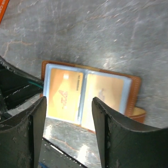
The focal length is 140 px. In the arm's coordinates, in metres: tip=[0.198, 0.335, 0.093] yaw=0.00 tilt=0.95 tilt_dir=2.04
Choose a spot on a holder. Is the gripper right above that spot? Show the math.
Holder: at (89, 97)
Going straight down, the gripper lands at: (94, 92)
Offset right in the image ≈ -0.008 m
Offset up in the image ≈ -0.008 m
Image right, in the arm's axes = (cos(yaw), sin(yaw)) = (cos(0.00), sin(0.00)) = (1.000, 0.000)
Image up, in the arm's axes = (-sin(yaw), cos(yaw)) = (0.000, 1.000)
Move = offset right × image right + offset up × image up = -0.008 × (1.000, 0.000) + (-0.008) × (0.000, 1.000) = (-0.008, -0.008) m
Goal = tip + move = (0.198, 0.335) + (-0.008, -0.008) = (0.190, 0.327) m
Length of the move = √((-0.008)² + (-0.008)²) = 0.011 m
Lined up (within 0.02 m)? 0.011 < 0.02, so yes
